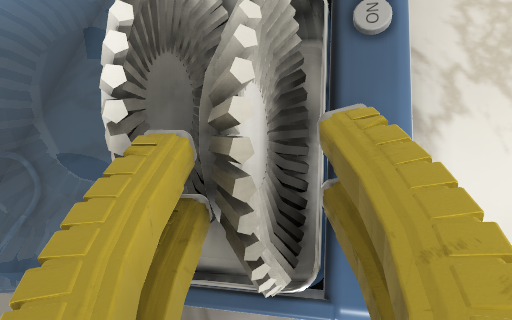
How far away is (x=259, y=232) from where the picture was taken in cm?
20.0

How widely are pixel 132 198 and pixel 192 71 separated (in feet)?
0.526

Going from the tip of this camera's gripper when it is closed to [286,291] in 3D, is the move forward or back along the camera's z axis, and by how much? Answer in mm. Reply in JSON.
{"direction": "forward", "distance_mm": 52}

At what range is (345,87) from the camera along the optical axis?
220mm

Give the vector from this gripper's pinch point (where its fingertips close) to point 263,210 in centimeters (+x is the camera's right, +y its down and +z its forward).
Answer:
(0.2, 2.3, 6.8)

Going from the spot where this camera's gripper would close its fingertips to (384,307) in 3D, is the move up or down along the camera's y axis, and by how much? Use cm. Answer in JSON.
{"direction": "down", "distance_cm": 3.3}

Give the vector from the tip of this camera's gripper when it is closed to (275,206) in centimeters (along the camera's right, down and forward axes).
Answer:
(1.0, 2.3, 8.8)

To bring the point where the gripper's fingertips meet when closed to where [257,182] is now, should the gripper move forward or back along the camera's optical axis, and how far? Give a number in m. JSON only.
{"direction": "forward", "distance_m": 0.063}

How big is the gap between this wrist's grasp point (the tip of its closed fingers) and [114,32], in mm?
80

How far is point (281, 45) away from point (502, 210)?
0.200 m

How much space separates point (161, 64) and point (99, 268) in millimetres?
152

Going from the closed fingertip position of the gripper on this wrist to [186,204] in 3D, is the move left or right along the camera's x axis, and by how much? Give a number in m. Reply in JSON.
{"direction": "left", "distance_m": 0.029}

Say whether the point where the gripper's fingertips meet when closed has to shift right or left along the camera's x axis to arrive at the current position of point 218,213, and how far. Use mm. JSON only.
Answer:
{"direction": "left", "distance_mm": 19}

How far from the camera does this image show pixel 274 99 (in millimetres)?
240

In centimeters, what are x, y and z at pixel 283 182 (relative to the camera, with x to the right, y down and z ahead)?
(1.9, 1.5, 25.6)

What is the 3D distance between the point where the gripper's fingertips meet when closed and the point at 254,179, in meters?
0.058

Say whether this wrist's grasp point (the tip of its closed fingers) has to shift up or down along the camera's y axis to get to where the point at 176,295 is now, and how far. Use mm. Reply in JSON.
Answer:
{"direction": "down", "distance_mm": 37}

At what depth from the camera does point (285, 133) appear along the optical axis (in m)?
0.261

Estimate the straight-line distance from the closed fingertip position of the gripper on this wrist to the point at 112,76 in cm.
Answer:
6.9

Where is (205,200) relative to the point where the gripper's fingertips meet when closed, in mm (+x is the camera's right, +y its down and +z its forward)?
(-22, 10, 7)
